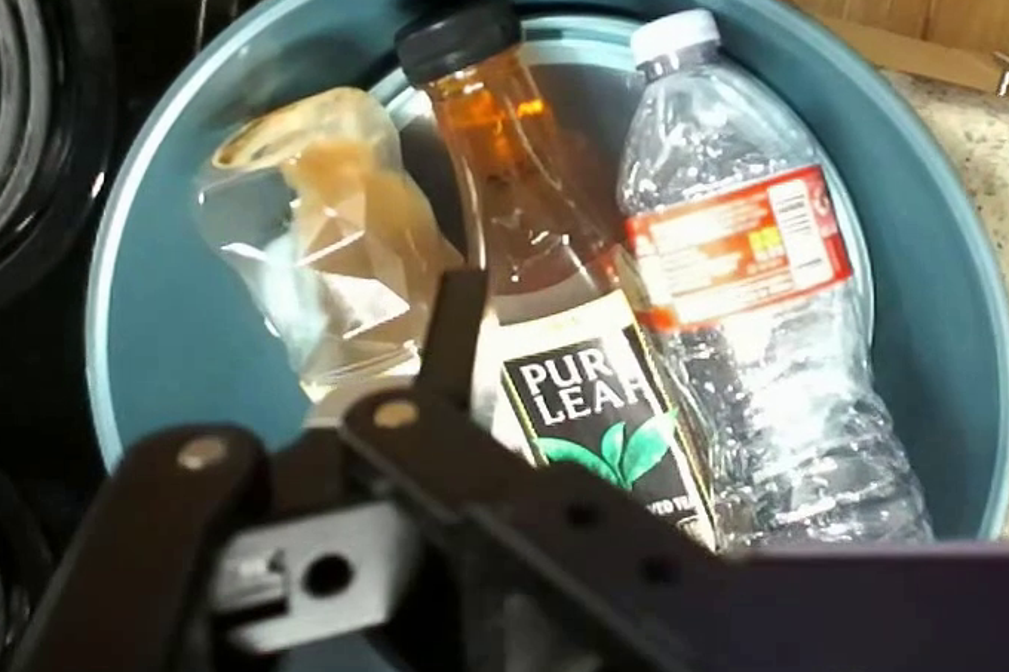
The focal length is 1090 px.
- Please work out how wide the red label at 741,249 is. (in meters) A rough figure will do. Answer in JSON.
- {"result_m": 0.03}
